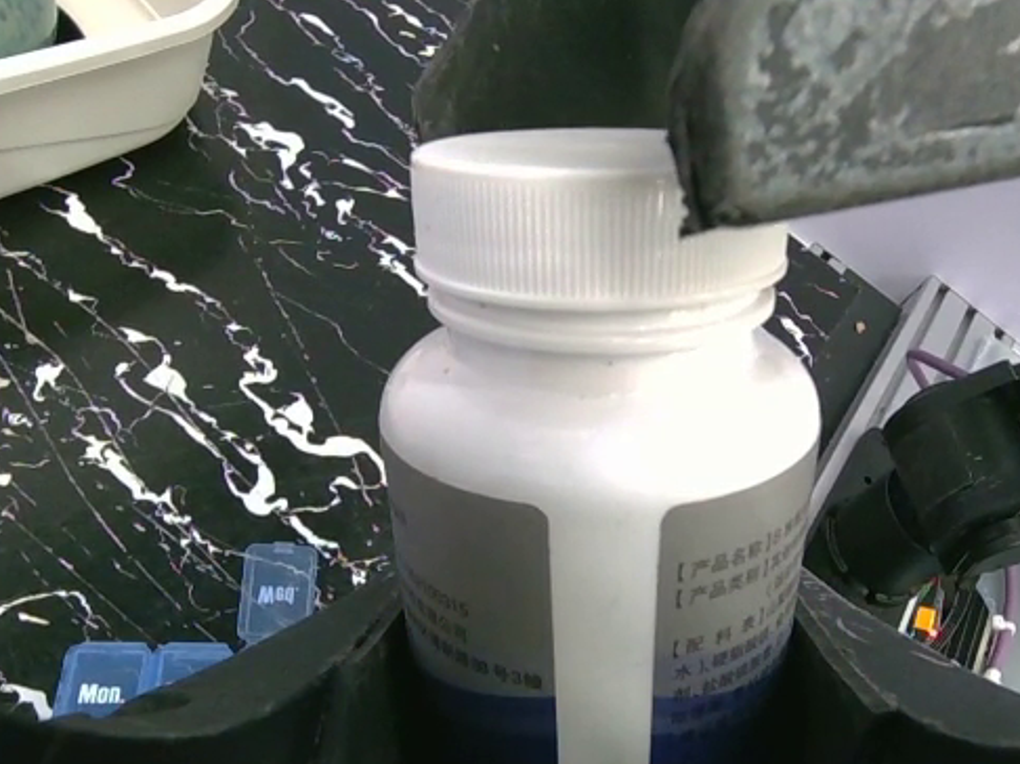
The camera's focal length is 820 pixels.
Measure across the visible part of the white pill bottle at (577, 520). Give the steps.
Physical size ≈ 4.5 cm
Edge pixels: (393, 520), (806, 520)
Apparent size = 806 − 393 = 413 px
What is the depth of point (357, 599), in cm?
10.8
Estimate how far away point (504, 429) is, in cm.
7.6
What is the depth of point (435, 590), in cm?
8.7
